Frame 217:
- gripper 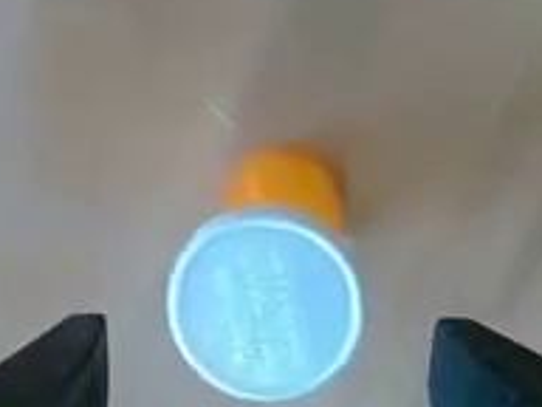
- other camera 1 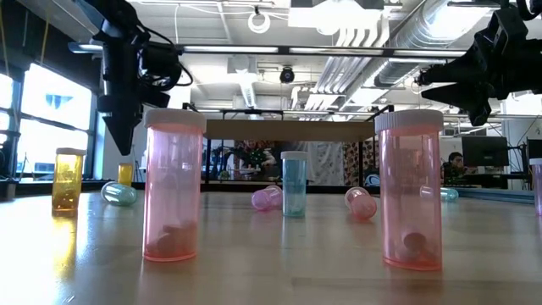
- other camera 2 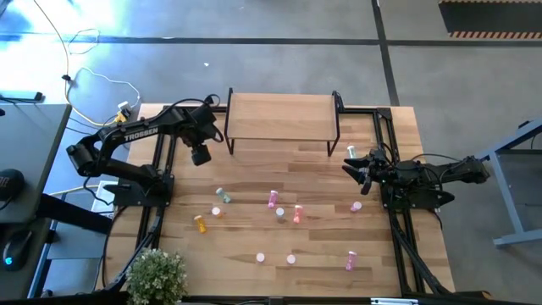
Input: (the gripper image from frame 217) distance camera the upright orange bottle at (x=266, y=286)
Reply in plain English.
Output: Estimated at 12.5 cm.
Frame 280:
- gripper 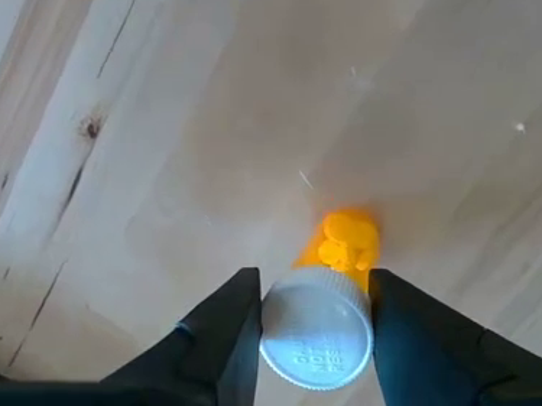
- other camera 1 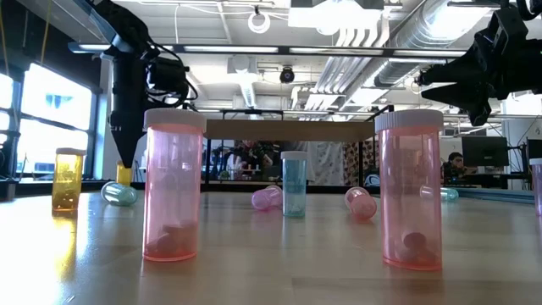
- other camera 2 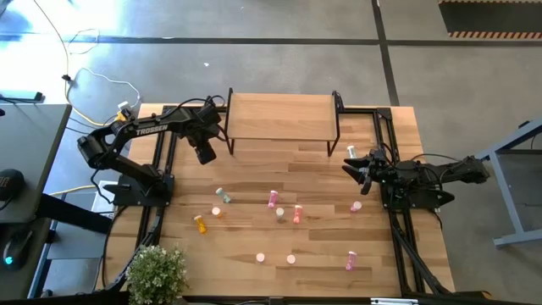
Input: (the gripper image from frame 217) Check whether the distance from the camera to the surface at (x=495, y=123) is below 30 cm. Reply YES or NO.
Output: YES
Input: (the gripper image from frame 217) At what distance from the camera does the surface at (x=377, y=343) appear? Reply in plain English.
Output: The surface at (x=377, y=343) sits about 19.0 cm away.
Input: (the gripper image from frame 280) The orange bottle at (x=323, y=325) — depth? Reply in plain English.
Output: It's 9.8 cm away.
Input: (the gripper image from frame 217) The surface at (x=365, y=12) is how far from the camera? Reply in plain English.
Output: 17.4 cm or so.
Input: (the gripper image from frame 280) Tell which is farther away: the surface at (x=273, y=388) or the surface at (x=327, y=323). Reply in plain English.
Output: It's the surface at (x=273, y=388).
